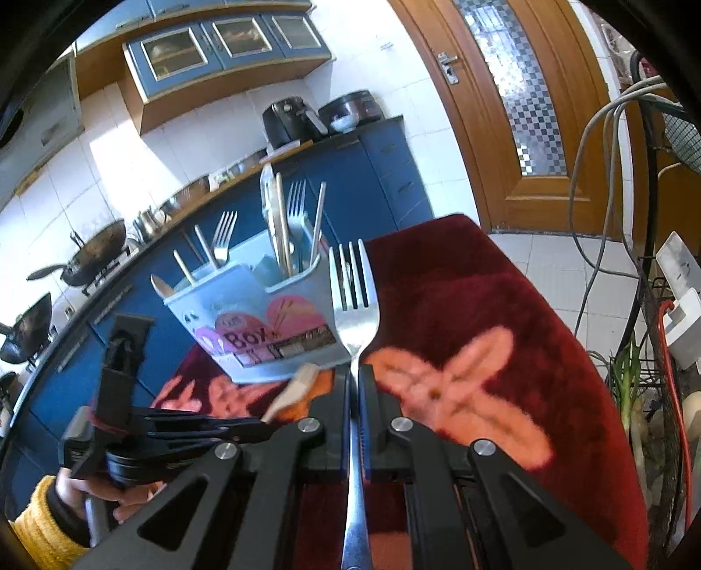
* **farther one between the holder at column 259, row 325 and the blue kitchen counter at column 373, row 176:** The blue kitchen counter
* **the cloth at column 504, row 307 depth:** 233 millimeters
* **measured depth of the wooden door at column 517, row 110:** 826 millimeters
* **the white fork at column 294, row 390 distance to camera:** 259 millimeters
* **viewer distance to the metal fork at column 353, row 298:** 152 millimeters
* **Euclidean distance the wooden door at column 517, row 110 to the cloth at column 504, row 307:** 1256 millimeters
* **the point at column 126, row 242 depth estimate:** 846 millimeters
